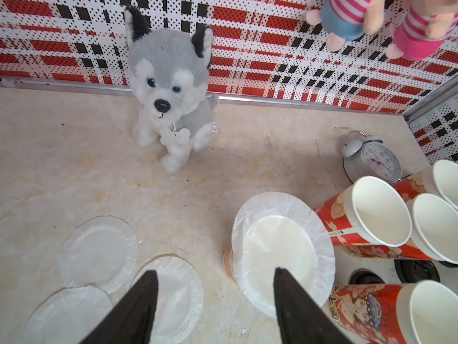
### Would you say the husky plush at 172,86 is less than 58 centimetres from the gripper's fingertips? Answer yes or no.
yes

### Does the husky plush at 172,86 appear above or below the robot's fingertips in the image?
above

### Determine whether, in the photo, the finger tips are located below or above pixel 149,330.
above

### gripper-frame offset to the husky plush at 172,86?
5.8 centimetres to the left, 6.4 centimetres up and 22.3 centimetres forward

